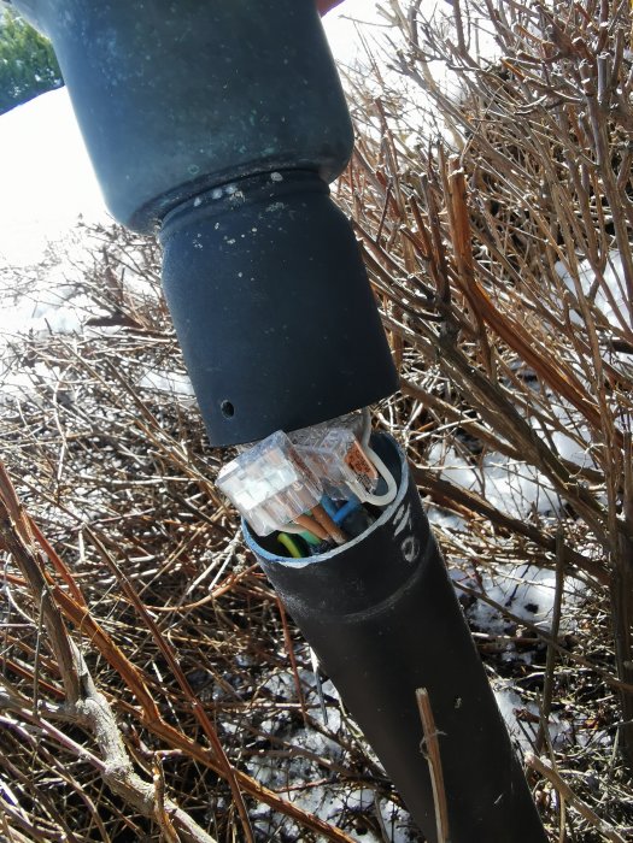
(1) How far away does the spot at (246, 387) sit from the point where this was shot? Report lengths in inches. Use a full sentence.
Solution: Along the camera's viewing axis, the spot at (246, 387) is 12.9 in out.
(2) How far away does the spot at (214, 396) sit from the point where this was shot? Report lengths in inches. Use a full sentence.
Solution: Along the camera's viewing axis, the spot at (214, 396) is 13.3 in out.
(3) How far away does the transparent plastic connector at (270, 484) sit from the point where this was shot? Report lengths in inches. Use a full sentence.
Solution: Along the camera's viewing axis, the transparent plastic connector at (270, 484) is 12.8 in out.
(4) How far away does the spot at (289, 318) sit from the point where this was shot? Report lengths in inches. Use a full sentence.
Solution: Along the camera's viewing axis, the spot at (289, 318) is 12.8 in out.
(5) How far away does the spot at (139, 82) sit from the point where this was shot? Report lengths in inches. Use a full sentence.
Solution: Along the camera's viewing axis, the spot at (139, 82) is 12.5 in out.
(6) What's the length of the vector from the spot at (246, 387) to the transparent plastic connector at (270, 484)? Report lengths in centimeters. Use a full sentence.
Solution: As the crow flies, the spot at (246, 387) to the transparent plastic connector at (270, 484) is 3.3 cm.
